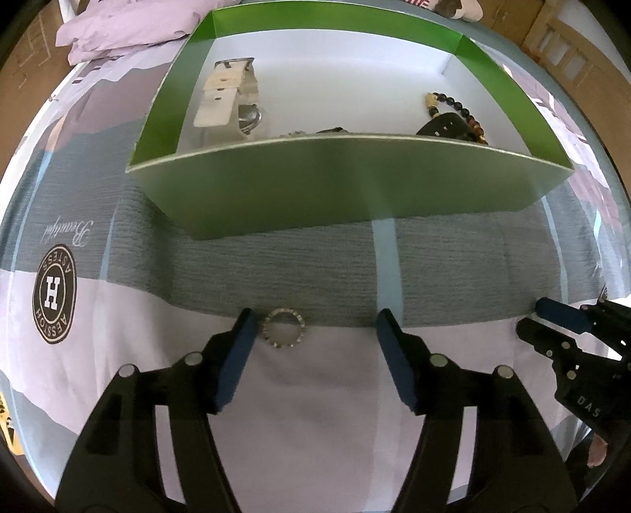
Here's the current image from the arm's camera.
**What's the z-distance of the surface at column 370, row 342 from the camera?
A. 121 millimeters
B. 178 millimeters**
A.

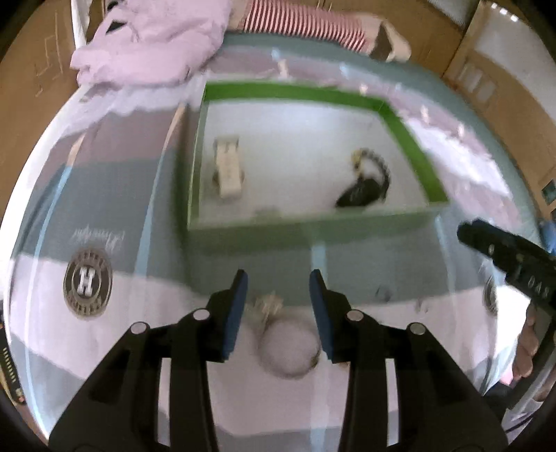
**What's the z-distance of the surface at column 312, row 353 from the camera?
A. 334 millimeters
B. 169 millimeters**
B.

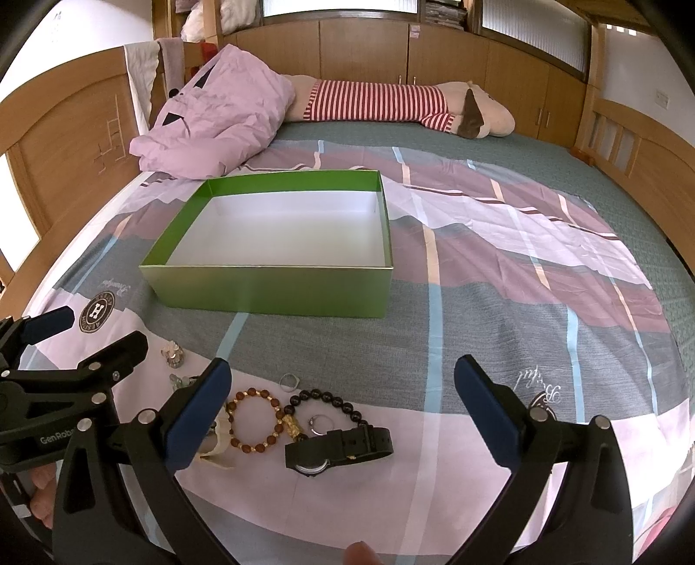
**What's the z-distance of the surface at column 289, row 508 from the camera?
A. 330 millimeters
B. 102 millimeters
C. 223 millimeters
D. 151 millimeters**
D.

